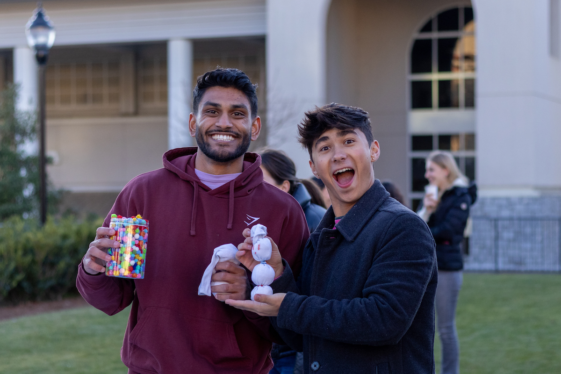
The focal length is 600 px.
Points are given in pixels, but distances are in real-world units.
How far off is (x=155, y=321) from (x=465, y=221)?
4.60m

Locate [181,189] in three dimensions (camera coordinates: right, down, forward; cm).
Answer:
(-50, 1, 303)

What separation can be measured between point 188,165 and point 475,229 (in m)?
15.0

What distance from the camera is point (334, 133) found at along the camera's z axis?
8.57 feet

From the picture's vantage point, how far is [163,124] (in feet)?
88.2

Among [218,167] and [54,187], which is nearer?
[218,167]

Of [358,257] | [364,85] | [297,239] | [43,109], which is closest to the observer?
[358,257]

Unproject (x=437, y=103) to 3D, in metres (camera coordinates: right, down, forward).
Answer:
(5.76, -3.06, 22.22)

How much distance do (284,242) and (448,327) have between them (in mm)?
3573

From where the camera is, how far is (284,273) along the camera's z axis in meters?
2.68

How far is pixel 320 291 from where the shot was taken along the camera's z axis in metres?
2.58

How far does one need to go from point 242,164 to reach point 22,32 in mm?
20917

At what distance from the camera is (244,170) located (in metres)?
3.18

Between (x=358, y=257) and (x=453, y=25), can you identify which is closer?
(x=358, y=257)

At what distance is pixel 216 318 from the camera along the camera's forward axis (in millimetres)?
2863

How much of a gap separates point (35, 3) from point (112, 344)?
16494mm

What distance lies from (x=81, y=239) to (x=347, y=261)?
33.1ft

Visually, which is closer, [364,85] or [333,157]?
[333,157]

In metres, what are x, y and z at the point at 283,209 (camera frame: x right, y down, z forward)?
(0.02, 0.11, 3.05)

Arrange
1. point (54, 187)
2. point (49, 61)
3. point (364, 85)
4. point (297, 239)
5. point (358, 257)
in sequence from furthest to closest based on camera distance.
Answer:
1. point (49, 61)
2. point (364, 85)
3. point (54, 187)
4. point (297, 239)
5. point (358, 257)

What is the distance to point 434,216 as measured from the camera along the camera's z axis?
682 centimetres

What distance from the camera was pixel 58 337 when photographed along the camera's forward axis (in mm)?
8391

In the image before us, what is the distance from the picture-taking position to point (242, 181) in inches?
120
